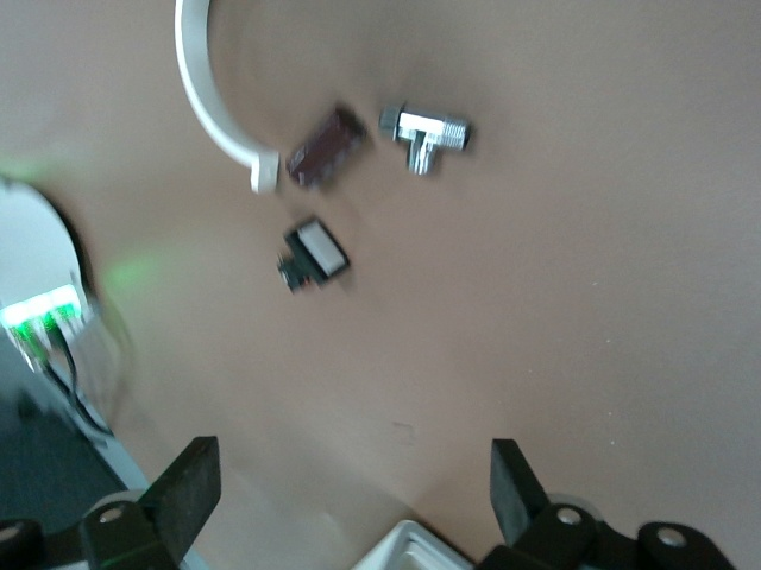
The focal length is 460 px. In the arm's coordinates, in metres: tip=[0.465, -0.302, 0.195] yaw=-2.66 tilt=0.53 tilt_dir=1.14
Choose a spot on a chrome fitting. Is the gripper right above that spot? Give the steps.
Chrome fitting: pixel (425, 128)
Going straight down, the gripper lands at: (486, 274)
Offset right in the image ~ -0.041 m
Offset up in the image ~ 0.100 m
Image right, in the arm's axes = (cos(yaw), sin(yaw)) = (cos(-2.66), sin(-2.66)) = (-0.886, -0.463)
Image up, in the arm's axes = (-sin(yaw), cos(yaw)) = (0.463, -0.886)
Move = offset right * image right + offset up * image up = -0.041 * (-0.886, -0.463) + 0.100 * (0.463, -0.886) = (0.083, -0.070) m
Target = tip + move = (0.465, -0.302) + (0.083, -0.070) = (0.548, -0.372) m
Length of the move = sqrt(0.083**2 + (-0.070)**2) = 0.109 m
Lined up (within 0.02 m)? 0.109 >= 0.02, so no
